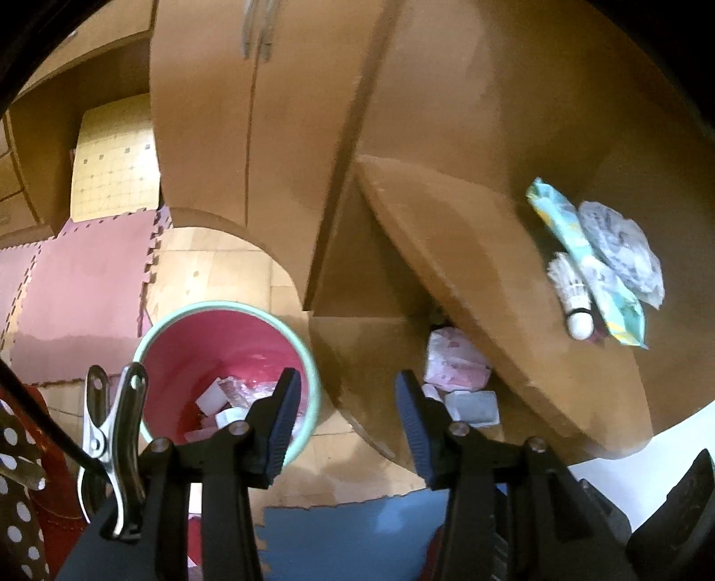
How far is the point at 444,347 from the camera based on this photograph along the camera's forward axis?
48.7cm

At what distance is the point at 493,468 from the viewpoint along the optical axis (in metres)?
0.06

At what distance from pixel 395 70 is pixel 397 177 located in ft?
0.37

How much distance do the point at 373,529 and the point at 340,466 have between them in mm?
160

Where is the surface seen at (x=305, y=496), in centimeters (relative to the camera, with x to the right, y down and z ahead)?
(-8.0, 37.6, 44.0)

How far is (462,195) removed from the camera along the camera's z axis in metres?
0.27

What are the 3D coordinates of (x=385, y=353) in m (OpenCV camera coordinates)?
(0.077, 0.094, 0.523)

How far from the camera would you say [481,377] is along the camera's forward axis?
48.6 cm

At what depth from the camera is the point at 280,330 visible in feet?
1.18

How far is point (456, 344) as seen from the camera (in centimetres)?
48.5

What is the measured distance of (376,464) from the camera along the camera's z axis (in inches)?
19.81

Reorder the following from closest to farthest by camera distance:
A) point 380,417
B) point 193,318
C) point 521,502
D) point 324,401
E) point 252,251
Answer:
point 521,502
point 193,318
point 380,417
point 324,401
point 252,251

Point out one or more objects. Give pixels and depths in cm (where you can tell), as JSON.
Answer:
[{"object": "white plastic tray", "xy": [476, 405], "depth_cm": 47.7}, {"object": "crumpled clear bag", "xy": [621, 242]}, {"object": "red bin", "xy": [215, 340], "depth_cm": 42.6}, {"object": "teal patterned wrapper", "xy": [559, 219], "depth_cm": 20.6}, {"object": "wooden desktop", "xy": [469, 250], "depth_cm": 21.2}, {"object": "pink packet", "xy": [452, 362], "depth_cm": 47.5}]

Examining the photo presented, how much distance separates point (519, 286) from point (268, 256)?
65.8cm

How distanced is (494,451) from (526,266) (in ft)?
0.74

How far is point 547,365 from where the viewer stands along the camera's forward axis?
0.17m

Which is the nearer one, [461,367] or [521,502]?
[521,502]

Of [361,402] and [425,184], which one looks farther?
[361,402]
